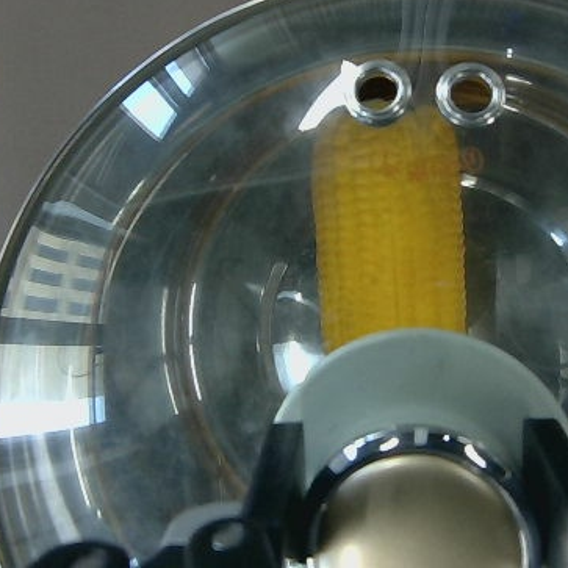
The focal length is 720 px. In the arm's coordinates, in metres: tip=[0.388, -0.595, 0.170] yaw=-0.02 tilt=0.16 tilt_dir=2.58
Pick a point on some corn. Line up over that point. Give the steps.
Corn: at (387, 191)
Going straight down, the gripper lands at: (412, 459)
Offset right in the image ≈ -0.011 m
Offset up in the image ≈ 0.059 m
Image right, in the arm's axes = (cos(yaw), sin(yaw)) = (cos(-0.02), sin(-0.02)) = (1.000, -0.020)
Image up, in the arm's axes = (-sin(yaw), cos(yaw)) = (0.020, 1.000)
Move = offset right × image right + offset up × image up = -0.011 × (1.000, -0.020) + 0.059 × (0.020, 1.000) = (-0.010, 0.059) m
New position = tip + move = (0.388, -0.595) + (-0.010, 0.059) = (0.378, -0.536) m
Distance to move = √((-0.010)² + 0.059²) = 0.060 m
Lined up before moving (within 0.02 m)? 0.060 ≥ 0.02, so no
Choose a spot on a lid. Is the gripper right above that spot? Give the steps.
Lid: at (507, 160)
Going straight down, the gripper lands at: (412, 459)
Offset right in the image ≈ 0.028 m
Offset up in the image ≈ 0.069 m
Image right, in the arm's axes = (cos(yaw), sin(yaw)) = (cos(-0.02), sin(-0.02)) = (1.000, -0.020)
Image up, in the arm's axes = (-sin(yaw), cos(yaw)) = (0.020, 1.000)
Move = offset right × image right + offset up × image up = 0.028 × (1.000, -0.020) + 0.069 × (0.020, 1.000) = (0.029, 0.068) m
New position = tip + move = (0.388, -0.595) + (0.029, 0.068) = (0.417, -0.527) m
Distance to move = √(0.029² + 0.068²) = 0.074 m
Lined up (within 0.02 m)? 0.074 ≥ 0.02, so no
